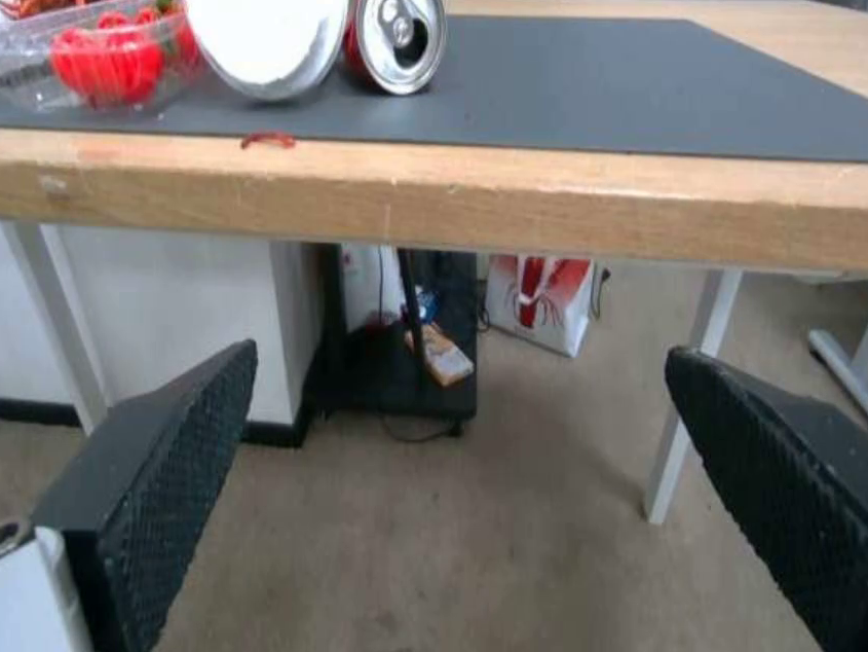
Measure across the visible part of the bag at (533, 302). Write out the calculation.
True size ≈ 29.2 cm
Edges: (486, 297), (588, 309)
Size in pixels = sqrt((588 - 486)^2 + (309 - 297)^2) = 103 px
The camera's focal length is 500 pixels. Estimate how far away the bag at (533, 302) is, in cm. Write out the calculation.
Distance from the camera = focal length * true size / size in pixels = 500 * 29.2 / 103 = 141.7 cm
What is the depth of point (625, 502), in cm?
106.5
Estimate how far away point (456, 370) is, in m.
1.216
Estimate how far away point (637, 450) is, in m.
1.174
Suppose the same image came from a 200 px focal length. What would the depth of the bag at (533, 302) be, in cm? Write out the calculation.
Distance from the camera = focal length * true size / size in pixels = 200 * 29.2 / 103 = 56.7 cm
